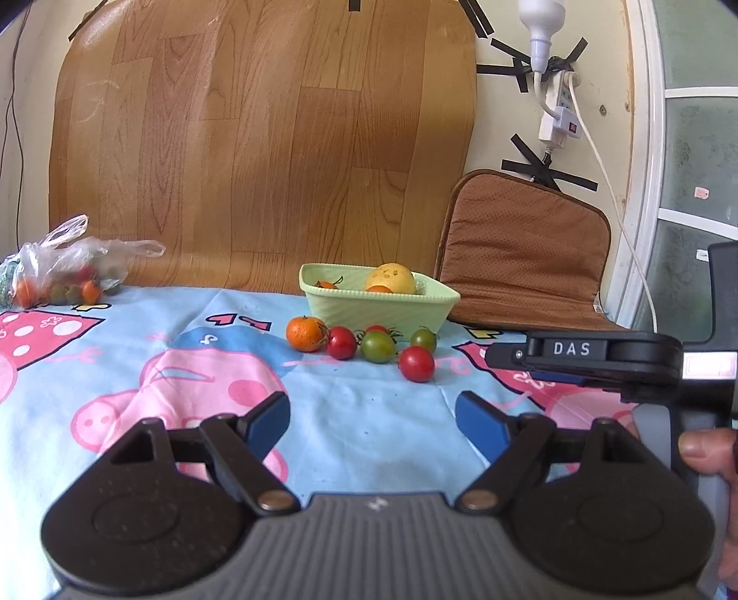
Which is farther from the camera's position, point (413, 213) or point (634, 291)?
point (634, 291)

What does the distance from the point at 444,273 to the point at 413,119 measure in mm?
252

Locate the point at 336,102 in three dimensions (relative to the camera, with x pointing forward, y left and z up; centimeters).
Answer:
(42.6, 5.9, 31.2)

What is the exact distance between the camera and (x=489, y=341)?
1.301ft

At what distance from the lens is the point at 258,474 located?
0.225 ft

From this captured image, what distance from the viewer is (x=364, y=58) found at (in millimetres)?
410

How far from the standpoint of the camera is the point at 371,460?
18.9 centimetres

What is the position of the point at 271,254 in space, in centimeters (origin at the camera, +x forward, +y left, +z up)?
(51.8, 16.8, 9.9)

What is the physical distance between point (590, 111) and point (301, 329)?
68.1 cm

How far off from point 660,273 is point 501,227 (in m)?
0.381

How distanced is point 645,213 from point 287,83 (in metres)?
0.709

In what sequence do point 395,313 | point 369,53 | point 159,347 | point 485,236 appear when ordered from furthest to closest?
point 485,236
point 369,53
point 395,313
point 159,347

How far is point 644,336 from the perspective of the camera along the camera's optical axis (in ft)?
0.384

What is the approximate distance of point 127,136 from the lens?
1.288 feet

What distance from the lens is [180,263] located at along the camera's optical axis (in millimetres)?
485

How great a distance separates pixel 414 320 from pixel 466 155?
32.2 cm

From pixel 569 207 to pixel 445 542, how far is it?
2.128 ft

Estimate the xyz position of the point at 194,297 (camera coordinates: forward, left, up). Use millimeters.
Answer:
(408, 241, 26)

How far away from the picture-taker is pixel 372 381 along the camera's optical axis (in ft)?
0.907

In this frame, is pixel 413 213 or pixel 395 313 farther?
pixel 413 213

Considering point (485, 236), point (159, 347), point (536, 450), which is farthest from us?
point (485, 236)

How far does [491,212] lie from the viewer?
52.5 cm

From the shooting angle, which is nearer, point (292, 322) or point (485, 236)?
point (292, 322)
